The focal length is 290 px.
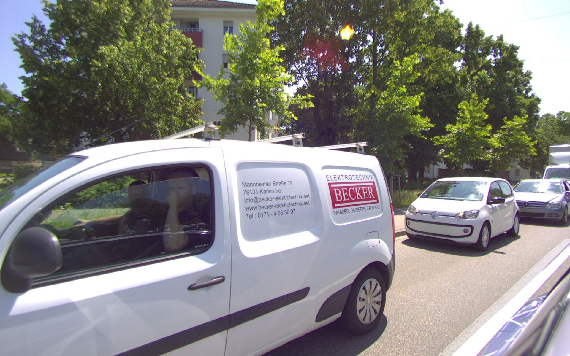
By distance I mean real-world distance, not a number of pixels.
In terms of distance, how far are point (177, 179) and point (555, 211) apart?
38.7 feet

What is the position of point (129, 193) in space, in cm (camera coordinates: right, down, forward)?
(-83, 10, 161)

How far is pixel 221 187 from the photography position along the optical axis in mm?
1884

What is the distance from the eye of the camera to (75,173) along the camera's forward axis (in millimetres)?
1505

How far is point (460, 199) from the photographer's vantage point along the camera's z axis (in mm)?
6390

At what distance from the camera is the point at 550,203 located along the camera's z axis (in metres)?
9.55

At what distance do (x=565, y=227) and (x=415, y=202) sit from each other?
18.5 feet

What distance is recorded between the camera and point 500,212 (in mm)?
6448

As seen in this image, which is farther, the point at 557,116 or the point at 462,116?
the point at 557,116

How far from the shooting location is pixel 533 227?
8.56 metres

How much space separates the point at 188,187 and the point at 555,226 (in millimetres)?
11346

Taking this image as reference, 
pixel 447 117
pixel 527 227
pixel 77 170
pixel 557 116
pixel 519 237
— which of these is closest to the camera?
pixel 77 170

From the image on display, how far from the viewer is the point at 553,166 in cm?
1612

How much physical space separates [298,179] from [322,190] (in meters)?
0.26

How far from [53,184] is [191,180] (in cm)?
79

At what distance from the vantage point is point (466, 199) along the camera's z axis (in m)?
6.34

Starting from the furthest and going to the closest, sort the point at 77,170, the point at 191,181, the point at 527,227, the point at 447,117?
the point at 447,117, the point at 527,227, the point at 191,181, the point at 77,170

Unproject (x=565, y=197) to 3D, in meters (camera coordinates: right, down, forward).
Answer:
(9.24, 0.72, 9.59)

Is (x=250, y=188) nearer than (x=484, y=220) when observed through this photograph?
Yes

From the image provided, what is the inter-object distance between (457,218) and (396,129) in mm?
7255

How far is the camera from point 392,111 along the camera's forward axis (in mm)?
13025

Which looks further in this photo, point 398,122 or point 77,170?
point 398,122

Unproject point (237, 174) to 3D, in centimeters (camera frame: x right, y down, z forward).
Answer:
(-31, 0, 207)
